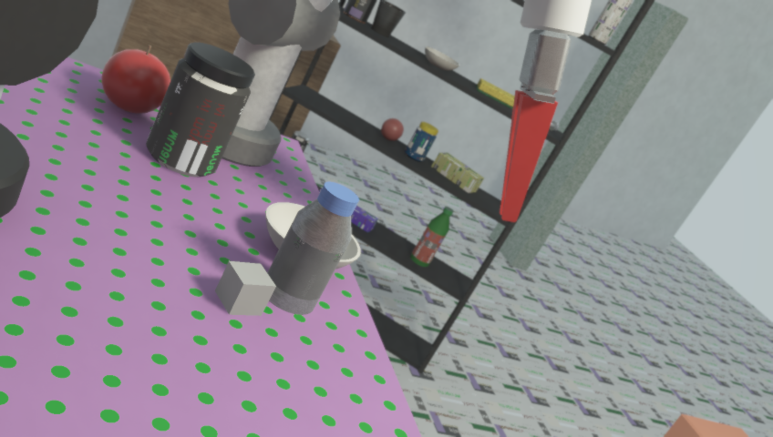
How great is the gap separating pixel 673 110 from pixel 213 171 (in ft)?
14.18

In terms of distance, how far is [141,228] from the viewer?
59.8 centimetres

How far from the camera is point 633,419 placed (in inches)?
104.22

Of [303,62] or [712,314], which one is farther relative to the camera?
[712,314]

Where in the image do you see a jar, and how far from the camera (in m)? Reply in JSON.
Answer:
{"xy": [200, 110], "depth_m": 0.687}

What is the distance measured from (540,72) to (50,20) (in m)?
0.39

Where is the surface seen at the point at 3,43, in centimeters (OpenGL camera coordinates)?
(-23.0, 10.5, -44.4)

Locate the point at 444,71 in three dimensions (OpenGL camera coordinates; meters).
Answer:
(0.161, 0.409, -2.058)

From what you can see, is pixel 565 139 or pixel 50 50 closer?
pixel 50 50

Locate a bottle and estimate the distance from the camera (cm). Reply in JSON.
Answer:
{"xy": [313, 249], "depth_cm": 57.1}

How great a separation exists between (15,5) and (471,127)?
3609 millimetres

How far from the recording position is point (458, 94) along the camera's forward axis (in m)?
3.81

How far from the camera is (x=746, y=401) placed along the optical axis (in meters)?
3.37

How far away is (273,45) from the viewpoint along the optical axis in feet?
2.48

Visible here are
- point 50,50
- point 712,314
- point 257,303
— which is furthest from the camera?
point 712,314

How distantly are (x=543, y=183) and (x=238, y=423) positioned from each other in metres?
3.07

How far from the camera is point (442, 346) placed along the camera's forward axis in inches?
95.95

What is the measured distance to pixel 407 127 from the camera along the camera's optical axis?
3791 mm

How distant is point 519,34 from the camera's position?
3.76 metres
